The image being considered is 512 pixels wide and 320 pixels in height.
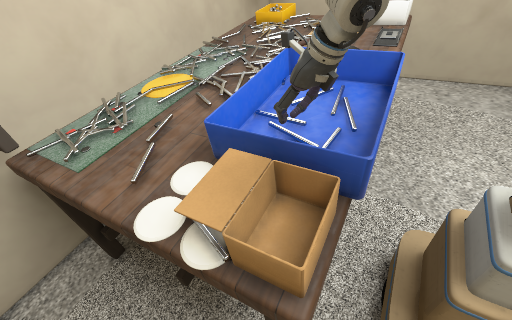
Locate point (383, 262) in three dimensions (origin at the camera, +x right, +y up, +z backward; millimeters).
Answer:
(611, -491, -1210)

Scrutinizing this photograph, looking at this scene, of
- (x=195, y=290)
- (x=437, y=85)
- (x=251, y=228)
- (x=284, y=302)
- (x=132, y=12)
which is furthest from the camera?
(x=437, y=85)

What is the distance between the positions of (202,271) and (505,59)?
2833 mm

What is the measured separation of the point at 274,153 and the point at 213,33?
1761mm

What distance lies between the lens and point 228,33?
1.861m

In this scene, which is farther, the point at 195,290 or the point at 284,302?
the point at 195,290

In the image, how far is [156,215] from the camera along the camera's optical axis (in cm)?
65.6

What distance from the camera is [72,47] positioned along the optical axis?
3.994 feet

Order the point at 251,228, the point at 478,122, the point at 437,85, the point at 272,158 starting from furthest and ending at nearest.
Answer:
1. the point at 437,85
2. the point at 478,122
3. the point at 272,158
4. the point at 251,228

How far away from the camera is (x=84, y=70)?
50.67 inches

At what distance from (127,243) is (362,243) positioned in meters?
1.303

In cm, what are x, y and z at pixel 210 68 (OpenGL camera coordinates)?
(-24.8, 49.8, -137.5)

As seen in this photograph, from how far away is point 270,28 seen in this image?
1738 millimetres

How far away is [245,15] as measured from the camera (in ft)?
7.756

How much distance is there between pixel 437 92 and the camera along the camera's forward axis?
2.245 metres

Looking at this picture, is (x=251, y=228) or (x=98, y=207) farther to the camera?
(x=98, y=207)

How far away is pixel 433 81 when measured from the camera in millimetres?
2394

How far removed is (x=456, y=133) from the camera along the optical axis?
71.62 inches

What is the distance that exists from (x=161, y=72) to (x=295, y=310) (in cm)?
131.8

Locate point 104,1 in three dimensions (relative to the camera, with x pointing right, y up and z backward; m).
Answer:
(-0.774, 0.810, -1.291)

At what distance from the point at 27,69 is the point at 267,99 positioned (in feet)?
3.433

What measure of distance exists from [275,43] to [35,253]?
171.7 cm
